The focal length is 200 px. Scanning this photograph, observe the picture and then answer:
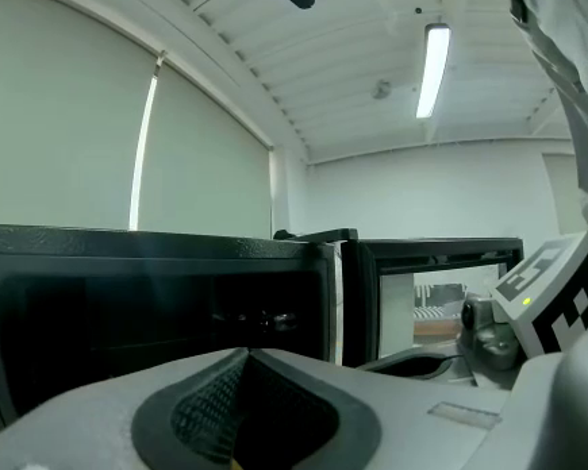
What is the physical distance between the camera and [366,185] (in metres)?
3.285

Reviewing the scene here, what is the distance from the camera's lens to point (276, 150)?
2.746 meters

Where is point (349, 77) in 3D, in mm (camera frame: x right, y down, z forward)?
(679, -1707, 2003)

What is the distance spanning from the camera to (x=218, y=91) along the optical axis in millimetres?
1604

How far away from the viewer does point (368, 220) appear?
10.499 feet

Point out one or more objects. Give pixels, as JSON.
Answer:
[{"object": "fridge", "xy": [146, 315]}]

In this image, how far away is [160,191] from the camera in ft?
3.578

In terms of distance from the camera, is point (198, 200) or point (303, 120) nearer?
point (198, 200)

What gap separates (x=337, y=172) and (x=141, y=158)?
3036mm

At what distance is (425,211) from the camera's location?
2.964 metres

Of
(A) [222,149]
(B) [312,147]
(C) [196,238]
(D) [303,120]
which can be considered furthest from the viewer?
(B) [312,147]

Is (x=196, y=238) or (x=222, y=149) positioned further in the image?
(x=222, y=149)

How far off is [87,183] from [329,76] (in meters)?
2.412

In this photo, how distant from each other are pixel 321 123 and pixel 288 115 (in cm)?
49.6

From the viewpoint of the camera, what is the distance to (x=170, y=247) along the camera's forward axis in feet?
0.437

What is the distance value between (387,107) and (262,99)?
1.600m

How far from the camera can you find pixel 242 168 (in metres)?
2.065

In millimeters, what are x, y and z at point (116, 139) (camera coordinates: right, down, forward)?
(-942, -568, 815)
